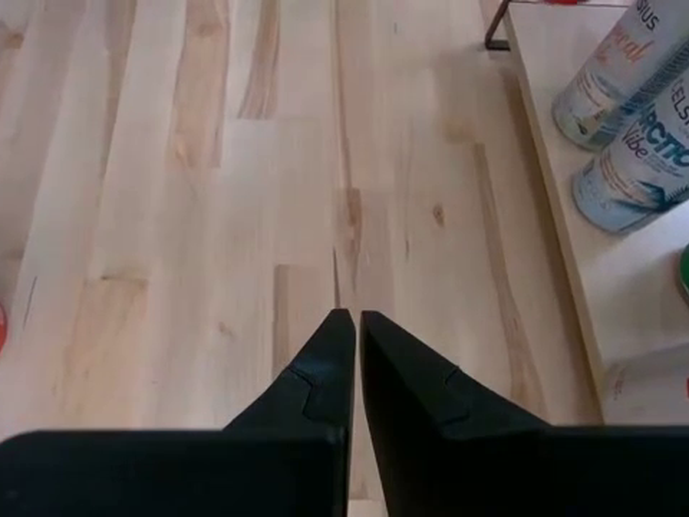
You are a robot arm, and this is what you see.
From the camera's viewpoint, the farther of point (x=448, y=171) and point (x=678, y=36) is point (x=448, y=171).
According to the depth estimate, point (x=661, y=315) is 30.8 cm from the camera.
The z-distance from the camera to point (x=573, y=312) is 35.2 cm.
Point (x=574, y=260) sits 31.9 cm from the camera.
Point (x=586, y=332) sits 30.6 cm from the camera.
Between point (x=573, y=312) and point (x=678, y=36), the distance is 18.6 cm.
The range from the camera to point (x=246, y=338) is 31.6 cm.
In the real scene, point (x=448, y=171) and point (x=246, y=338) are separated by 21.0 cm, point to point.
